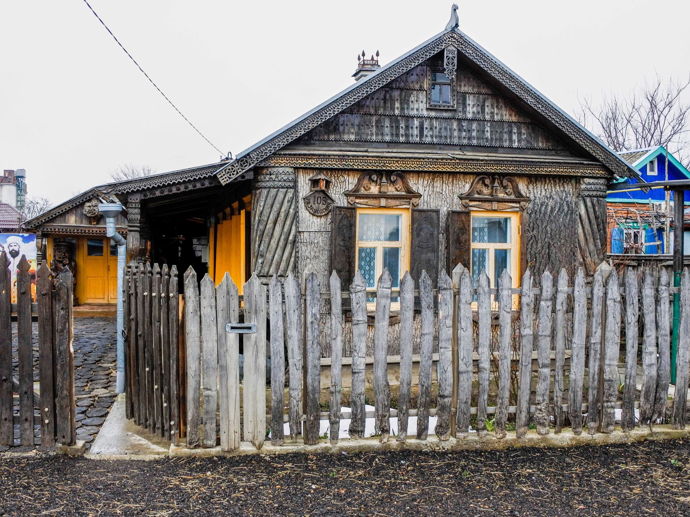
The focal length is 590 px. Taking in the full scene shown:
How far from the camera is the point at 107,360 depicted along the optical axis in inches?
377

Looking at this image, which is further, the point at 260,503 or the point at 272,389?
the point at 272,389

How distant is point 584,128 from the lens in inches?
329

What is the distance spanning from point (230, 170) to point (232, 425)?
3.65 m

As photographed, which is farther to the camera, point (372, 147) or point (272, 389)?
point (372, 147)

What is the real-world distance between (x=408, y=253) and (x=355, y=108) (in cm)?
220

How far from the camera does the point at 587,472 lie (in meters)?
4.66

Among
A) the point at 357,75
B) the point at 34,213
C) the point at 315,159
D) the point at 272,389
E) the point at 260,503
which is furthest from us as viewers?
the point at 34,213

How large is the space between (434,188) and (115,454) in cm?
551

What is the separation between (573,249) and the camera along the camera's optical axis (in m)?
8.73

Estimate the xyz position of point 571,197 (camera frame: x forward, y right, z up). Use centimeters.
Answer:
(888, 340, 92)

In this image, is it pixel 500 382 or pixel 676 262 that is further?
pixel 676 262

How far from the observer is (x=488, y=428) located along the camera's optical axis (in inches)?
222

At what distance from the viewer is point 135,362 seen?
5745 millimetres

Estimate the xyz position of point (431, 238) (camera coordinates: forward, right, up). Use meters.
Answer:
(8.35, 1.23, 0.28)

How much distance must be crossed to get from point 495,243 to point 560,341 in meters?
3.73

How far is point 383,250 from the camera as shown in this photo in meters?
8.37

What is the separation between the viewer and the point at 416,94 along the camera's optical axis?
8.53 m

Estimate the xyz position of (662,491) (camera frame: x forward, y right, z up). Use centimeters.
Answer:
(431, 230, -169)

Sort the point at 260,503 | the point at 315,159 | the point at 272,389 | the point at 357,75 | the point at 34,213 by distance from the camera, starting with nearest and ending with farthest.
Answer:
1. the point at 260,503
2. the point at 272,389
3. the point at 315,159
4. the point at 357,75
5. the point at 34,213

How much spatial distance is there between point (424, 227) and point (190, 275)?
436cm

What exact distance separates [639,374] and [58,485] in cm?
787

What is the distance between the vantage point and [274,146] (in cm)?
777
